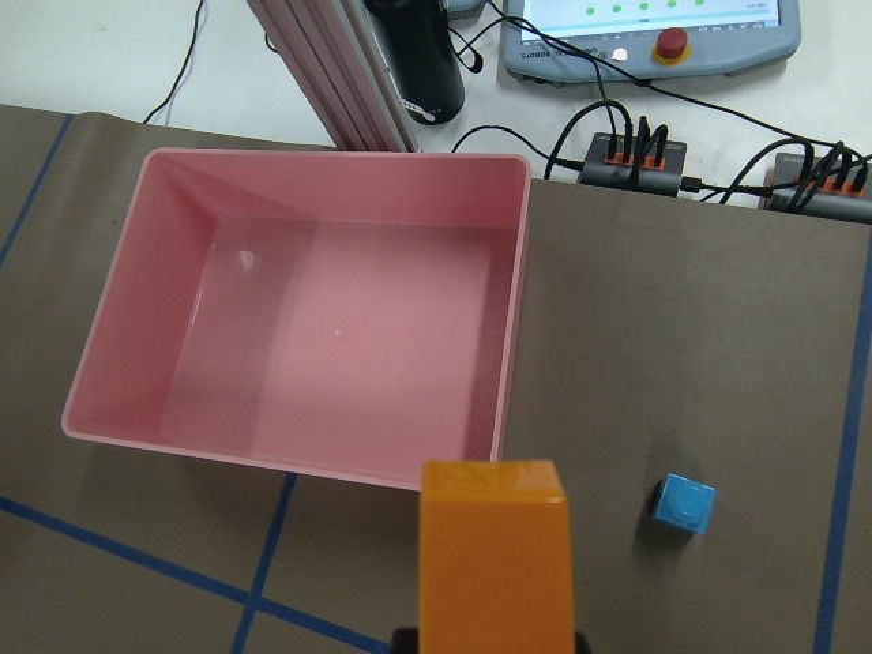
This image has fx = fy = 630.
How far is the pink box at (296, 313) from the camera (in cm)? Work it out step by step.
True size ≈ 25.7 cm
Edges: (278, 467), (315, 153)
Size in pixels = √((315 - 278)² + (467 - 153)²) = 316 px
Depth = focal length · true size / size in pixels = 630 · 25.7 / 316 = 51.2 cm
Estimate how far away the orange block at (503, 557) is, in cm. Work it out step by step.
True size ≈ 3.2 cm
Edges: (420, 557), (570, 557)
Size in pixels = 570 - 420 = 150 px
Depth = focal length · true size / size in pixels = 630 · 3.2 / 150 = 13.4 cm
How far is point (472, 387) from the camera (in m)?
0.506
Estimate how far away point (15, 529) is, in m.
0.556
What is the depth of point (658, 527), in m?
0.449
